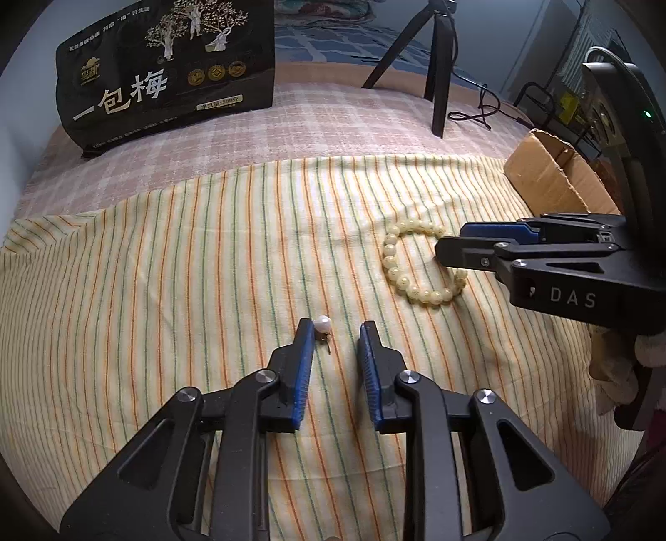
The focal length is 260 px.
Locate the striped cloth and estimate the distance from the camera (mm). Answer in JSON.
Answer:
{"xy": [187, 258], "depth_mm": 129}

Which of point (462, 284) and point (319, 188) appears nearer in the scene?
point (462, 284)

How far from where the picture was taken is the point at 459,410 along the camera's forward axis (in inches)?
2.55

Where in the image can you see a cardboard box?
(558, 175)

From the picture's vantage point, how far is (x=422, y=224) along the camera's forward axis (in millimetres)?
166

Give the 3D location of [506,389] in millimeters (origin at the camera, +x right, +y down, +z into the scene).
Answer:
(106, 77, 117)

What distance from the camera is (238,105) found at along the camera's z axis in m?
0.21

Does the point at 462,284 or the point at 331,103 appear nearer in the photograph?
the point at 462,284

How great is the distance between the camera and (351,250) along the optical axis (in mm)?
149

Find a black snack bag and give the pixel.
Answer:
(167, 71)

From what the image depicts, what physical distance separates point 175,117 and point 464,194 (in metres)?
0.28

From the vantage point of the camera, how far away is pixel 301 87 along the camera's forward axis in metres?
0.26

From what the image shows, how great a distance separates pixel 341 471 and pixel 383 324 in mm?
79

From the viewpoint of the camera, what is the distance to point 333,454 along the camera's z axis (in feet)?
0.31

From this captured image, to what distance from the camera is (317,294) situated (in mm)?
133

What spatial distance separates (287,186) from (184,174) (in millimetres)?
82

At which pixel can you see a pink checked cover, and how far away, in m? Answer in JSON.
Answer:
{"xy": [291, 121], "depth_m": 0.211}

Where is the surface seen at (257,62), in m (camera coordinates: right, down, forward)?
(-0.073, -0.190, 0.180)

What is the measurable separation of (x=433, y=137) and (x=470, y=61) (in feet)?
5.92

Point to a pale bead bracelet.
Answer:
(416, 266)

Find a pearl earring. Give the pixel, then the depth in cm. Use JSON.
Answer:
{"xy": [324, 323], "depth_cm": 12.1}

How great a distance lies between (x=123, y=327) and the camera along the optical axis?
0.333 ft
